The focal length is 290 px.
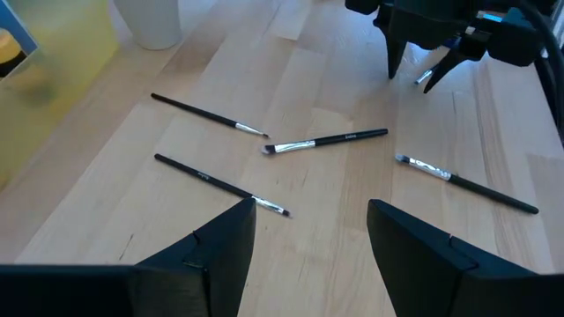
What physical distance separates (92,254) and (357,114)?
0.28 m

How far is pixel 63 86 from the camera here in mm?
284

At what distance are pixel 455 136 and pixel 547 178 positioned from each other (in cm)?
9.7

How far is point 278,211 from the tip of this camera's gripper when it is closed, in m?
0.14

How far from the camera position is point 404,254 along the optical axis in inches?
3.09

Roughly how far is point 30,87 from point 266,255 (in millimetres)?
254

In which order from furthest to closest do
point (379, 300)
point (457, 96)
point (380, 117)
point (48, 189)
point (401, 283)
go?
point (457, 96) > point (380, 117) > point (48, 189) > point (379, 300) > point (401, 283)

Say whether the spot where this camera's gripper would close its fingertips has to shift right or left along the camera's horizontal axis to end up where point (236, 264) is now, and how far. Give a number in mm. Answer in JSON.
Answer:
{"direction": "left", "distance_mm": 24}

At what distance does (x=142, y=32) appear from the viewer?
337 millimetres

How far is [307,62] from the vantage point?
36.6cm

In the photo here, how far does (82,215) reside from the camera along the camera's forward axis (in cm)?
23.9

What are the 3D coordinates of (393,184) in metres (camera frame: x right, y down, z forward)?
(0.105, 0.022, 0.275)

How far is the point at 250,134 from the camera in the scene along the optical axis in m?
0.30

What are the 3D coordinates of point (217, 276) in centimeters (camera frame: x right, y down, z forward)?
(-1.5, 2.6, 6.5)

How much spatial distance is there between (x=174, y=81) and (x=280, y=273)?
24.6cm

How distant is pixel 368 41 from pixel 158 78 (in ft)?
0.93

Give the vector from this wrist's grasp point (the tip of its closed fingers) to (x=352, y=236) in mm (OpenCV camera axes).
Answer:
(48, 45, 135)

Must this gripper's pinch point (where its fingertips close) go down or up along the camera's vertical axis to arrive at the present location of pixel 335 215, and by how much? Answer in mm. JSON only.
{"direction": "down", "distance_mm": 29}

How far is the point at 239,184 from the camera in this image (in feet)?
0.87

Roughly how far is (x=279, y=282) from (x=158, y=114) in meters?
0.21

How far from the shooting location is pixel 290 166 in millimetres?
278

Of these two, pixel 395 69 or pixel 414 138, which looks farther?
pixel 395 69

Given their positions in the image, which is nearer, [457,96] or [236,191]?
[236,191]

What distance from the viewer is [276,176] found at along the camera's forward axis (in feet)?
0.89

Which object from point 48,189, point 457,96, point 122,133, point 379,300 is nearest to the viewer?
point 379,300

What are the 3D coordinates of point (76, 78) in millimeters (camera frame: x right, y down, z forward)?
(-221, -88, 299)
